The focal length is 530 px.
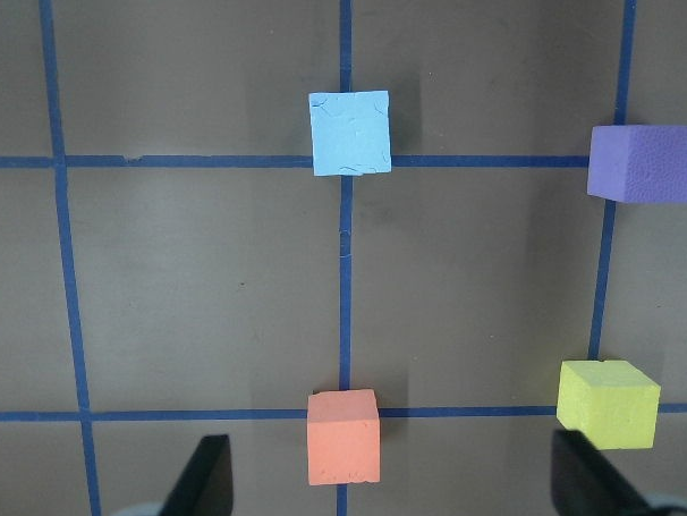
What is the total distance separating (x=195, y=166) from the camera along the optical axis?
455mm

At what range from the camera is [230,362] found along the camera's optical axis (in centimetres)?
49.3

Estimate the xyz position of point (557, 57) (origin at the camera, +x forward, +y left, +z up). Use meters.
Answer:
(0.442, -0.181, 0.170)

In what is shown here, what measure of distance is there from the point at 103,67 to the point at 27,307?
22.4cm

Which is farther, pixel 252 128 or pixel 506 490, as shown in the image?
pixel 506 490

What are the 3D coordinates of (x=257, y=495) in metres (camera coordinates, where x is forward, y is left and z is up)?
(0.524, 0.085, -0.234)

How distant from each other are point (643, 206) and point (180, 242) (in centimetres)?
41.5

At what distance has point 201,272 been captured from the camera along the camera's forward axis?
47.5 cm

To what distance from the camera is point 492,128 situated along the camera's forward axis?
1.489 ft

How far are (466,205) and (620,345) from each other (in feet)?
0.670

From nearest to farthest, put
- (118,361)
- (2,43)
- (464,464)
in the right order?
1. (2,43)
2. (118,361)
3. (464,464)

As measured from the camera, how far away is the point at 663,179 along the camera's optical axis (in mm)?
406

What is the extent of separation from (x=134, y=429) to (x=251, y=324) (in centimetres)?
15.4

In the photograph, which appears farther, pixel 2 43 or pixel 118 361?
pixel 118 361

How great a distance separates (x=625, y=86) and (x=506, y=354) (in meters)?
0.259

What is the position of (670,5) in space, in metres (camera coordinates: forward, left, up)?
(0.435, -0.275, 0.213)

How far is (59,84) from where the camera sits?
43.8 centimetres

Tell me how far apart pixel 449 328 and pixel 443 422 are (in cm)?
9.6

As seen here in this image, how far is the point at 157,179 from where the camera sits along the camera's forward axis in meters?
0.456

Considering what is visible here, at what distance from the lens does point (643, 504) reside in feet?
0.365

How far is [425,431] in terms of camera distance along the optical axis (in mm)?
513

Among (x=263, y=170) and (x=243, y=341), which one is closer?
(x=263, y=170)

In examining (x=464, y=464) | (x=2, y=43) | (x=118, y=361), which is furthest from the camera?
(x=464, y=464)
